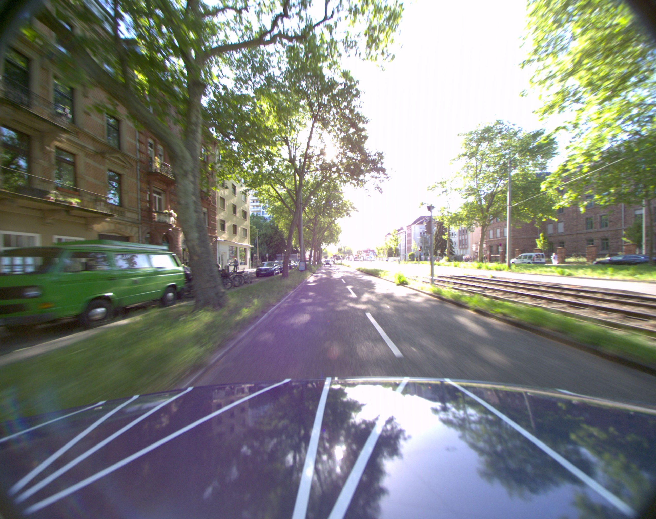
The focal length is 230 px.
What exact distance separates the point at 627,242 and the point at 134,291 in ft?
164

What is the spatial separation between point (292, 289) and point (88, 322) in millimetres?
7937

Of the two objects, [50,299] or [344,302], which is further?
[344,302]

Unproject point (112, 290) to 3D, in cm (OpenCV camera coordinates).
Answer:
(-526, 69, 560)

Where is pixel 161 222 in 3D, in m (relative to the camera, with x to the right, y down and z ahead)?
(-12.83, -3.03, 17.62)

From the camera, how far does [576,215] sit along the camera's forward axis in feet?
138

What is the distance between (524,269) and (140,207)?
110 ft

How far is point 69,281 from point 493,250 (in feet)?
224

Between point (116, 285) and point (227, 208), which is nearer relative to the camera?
point (116, 285)

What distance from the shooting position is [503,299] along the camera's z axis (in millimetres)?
9184

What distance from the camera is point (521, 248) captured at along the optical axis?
1946 inches

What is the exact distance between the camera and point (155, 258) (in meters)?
7.32

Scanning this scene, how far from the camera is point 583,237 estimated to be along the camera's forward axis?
40.9m

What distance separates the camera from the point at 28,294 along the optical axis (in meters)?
4.14

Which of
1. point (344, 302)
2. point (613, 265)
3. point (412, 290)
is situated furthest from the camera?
point (613, 265)

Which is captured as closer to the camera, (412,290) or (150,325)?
(150,325)

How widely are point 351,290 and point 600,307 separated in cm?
903

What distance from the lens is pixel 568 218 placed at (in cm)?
4342

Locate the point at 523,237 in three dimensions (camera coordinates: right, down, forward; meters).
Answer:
(41.53, -5.33, 49.30)

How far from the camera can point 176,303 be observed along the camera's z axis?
8.14 meters

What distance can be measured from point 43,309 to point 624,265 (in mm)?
33948

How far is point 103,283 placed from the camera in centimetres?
538

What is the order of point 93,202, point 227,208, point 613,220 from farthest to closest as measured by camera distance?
point 613,220 > point 227,208 > point 93,202
